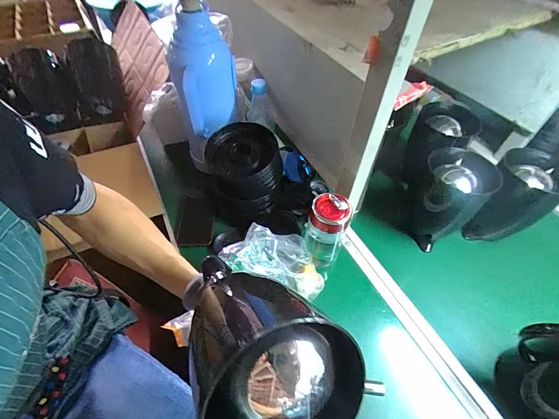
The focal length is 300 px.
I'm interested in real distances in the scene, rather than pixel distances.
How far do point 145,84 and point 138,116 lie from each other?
81mm

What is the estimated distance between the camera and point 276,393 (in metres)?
0.237

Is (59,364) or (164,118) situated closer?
(59,364)

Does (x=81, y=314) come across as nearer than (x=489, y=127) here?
Yes

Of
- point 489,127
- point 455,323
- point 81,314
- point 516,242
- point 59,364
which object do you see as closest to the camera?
point 59,364

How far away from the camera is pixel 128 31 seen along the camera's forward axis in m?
0.829

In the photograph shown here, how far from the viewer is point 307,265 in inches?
22.30

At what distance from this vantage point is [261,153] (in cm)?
57.4

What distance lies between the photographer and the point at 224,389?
237 millimetres

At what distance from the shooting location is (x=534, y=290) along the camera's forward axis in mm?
591

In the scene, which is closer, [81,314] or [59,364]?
[59,364]

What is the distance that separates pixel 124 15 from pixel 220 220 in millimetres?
688

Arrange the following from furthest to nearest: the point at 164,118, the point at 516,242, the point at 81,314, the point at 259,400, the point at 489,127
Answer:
1. the point at 489,127
2. the point at 164,118
3. the point at 516,242
4. the point at 81,314
5. the point at 259,400

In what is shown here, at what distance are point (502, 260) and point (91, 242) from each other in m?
0.773

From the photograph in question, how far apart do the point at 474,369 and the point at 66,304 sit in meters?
0.697

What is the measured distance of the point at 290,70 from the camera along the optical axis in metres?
0.652

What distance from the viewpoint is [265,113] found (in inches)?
35.11

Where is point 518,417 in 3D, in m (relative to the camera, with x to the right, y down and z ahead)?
(0.379, 0.329, 0.468)

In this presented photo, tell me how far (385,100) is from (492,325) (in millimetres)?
488

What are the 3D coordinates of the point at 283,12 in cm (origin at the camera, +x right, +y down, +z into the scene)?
(0.9, -42.0, 63.2)

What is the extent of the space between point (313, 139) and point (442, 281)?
1.553ft

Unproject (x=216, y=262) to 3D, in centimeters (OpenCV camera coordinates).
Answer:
(-7.7, 6.6, 36.4)

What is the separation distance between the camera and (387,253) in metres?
0.672
